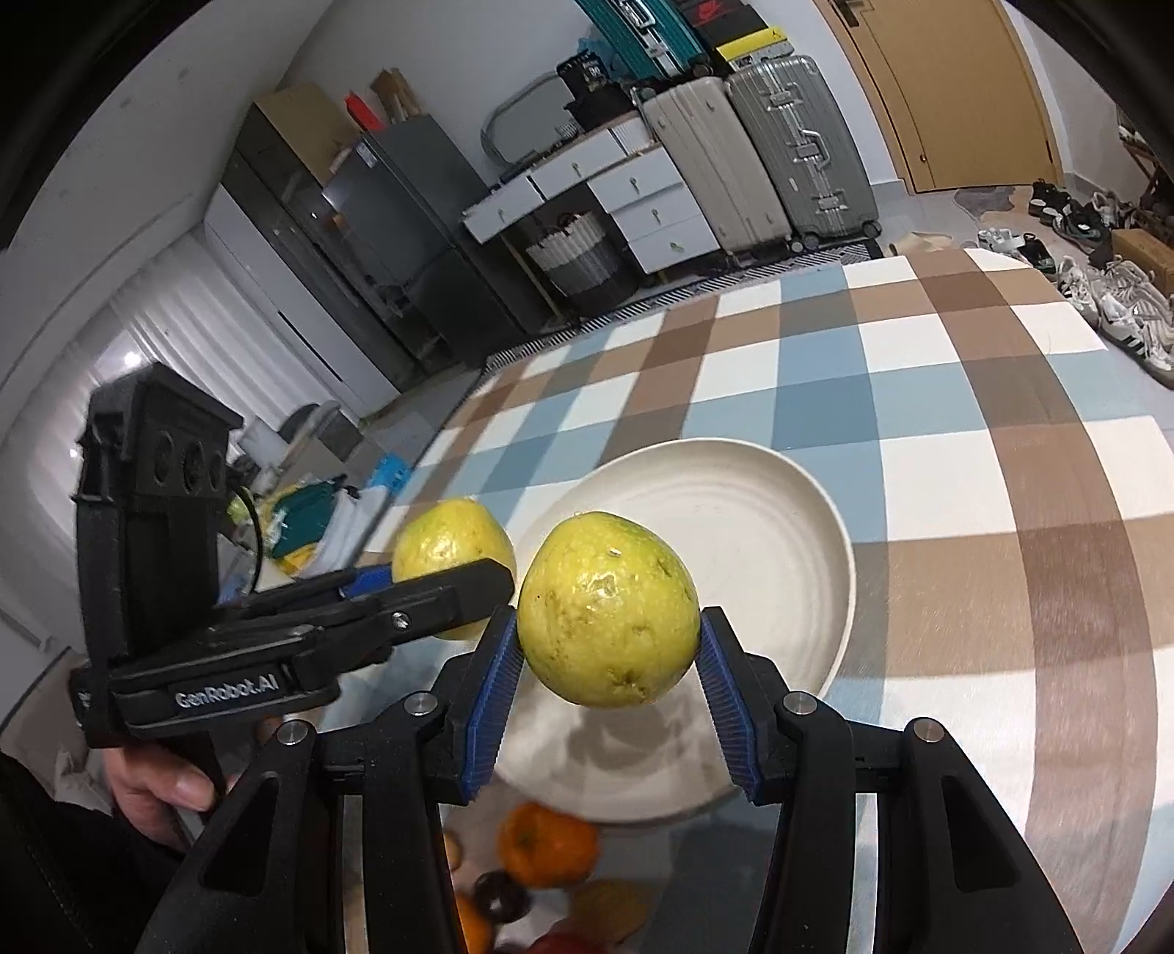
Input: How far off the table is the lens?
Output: About 17.8 cm.
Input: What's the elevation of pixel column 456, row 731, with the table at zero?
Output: About 12.7 cm.
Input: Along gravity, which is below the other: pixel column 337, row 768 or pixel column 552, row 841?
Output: Pixel column 552, row 841.
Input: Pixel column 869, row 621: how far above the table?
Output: About 0.0 cm.
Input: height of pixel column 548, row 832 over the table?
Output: About 3.1 cm.
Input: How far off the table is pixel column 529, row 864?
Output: About 3.1 cm.
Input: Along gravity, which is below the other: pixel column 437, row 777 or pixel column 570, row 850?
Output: Pixel column 570, row 850.
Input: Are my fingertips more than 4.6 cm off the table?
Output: Yes.
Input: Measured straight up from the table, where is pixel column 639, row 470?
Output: About 2.0 cm.
